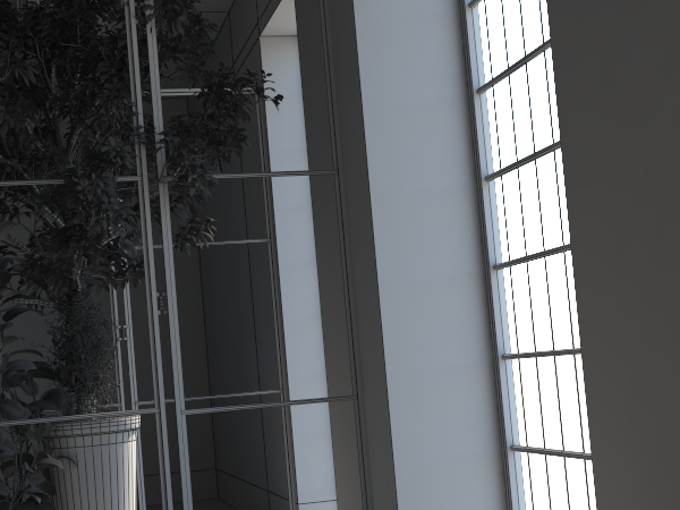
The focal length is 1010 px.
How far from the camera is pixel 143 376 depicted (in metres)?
10.4

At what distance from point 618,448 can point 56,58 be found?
12.3 feet

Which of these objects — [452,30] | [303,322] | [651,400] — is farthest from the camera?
[303,322]

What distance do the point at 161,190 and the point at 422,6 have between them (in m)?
1.52

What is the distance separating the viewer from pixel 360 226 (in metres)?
4.87

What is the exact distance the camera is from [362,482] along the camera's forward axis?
16.2 feet

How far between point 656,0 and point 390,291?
230cm

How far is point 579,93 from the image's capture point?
2960 millimetres

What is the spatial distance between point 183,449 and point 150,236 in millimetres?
1030

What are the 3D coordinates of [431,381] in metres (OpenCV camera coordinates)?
(0.42, 0.59, 4.69)

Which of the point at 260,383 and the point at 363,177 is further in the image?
the point at 260,383

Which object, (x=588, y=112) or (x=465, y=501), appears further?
(x=465, y=501)

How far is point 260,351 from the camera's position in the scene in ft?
26.6

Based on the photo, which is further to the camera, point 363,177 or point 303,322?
point 303,322

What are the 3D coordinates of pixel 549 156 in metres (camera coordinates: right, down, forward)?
(0.86, -0.40, 4.29)

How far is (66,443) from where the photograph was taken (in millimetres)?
5241

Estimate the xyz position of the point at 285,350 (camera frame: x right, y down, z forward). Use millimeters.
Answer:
(-401, 699, 7300)

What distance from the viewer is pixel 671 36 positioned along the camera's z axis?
2.55 metres

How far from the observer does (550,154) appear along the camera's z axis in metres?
4.29

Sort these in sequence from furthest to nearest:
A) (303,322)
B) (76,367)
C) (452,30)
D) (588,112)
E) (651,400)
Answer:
(303,322) → (76,367) → (452,30) → (588,112) → (651,400)

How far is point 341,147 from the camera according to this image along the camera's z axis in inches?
201

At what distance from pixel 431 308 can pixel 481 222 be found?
1.59 feet

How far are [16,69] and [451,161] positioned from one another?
7.07ft
